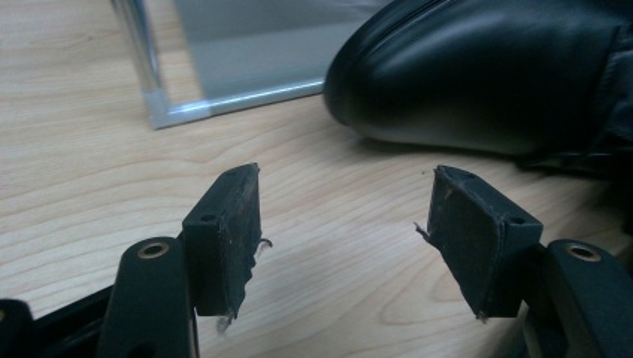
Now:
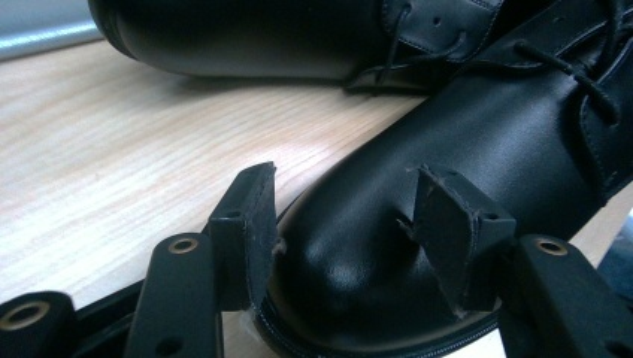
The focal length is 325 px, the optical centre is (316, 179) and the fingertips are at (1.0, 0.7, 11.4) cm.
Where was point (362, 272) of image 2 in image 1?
out of view
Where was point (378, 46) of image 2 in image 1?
[575, 134]
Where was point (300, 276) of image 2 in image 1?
out of view
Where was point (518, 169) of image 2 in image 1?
out of view
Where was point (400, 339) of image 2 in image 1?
out of view
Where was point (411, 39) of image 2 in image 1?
[623, 129]
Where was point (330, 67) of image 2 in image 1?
[509, 144]
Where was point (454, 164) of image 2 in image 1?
out of view
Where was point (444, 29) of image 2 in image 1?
out of view
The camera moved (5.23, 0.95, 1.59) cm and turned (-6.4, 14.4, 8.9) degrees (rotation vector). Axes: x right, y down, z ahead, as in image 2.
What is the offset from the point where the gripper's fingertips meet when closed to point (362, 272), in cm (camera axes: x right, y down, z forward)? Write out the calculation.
Same point in image 1: out of view, so can't triangulate
Estimated depth ≈ 9.5 cm
Right of the camera = (x − centre x) × depth / focal length = (362 − 316) × 9.5 / 325 = 1.3 cm
Down from the camera = (y − centre y) × depth / focal length = (272 − 179) × 9.5 / 325 = 2.7 cm
From the fingertips = (right, down, depth) − fingertips = (1.3, 2.7, 9.5) − (1.0, 0.7, 11.4) = (0.3, 2.0, -1.9) cm
Between the fingers? maybe
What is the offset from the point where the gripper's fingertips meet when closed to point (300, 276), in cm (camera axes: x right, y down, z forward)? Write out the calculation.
Same point in image 1: out of view, so can't triangulate
Estimated depth ≈ 9.4 cm
Right of the camera = (x − centre x) × depth / focal length = (300 − 316) × 9.4 / 325 = -0.5 cm
Down from the camera = (y − centre y) × depth / focal length = (276 − 179) × 9.4 / 325 = 2.8 cm
From the fingertips = (right, down, depth) − fingertips = (-0.5, 2.8, 9.4) − (1.0, 0.7, 11.4) = (-1.5, 2.1, -2.0) cm
Between the fingers? maybe
